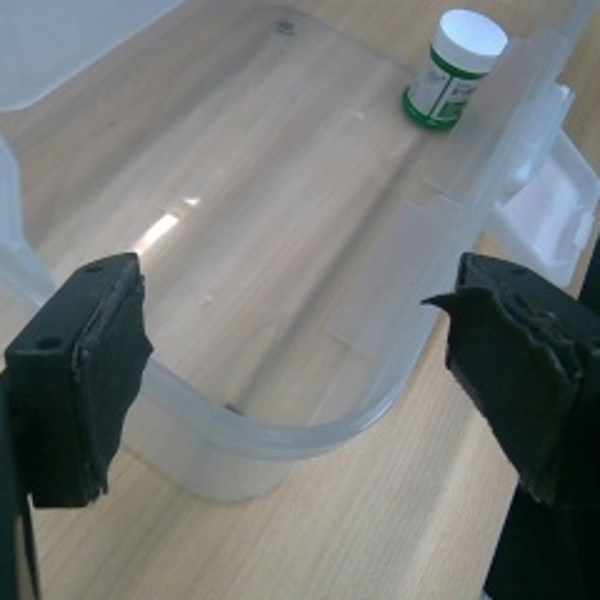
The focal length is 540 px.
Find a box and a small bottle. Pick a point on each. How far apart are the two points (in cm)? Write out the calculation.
Box: at (203, 143), depth ≈ 29.9 cm
Small bottle: at (468, 41), depth ≈ 29.3 cm
Offset across the image ≈ 15.4 cm
Depth offset = 29.9 - 29.3 = 0.6 cm
Total distance = √(offset across the image² + depth offset²) = √(15.4² + 0.6²) = 15.4 cm
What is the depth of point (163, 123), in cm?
30.2
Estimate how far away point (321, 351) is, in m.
0.25
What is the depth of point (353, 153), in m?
0.32
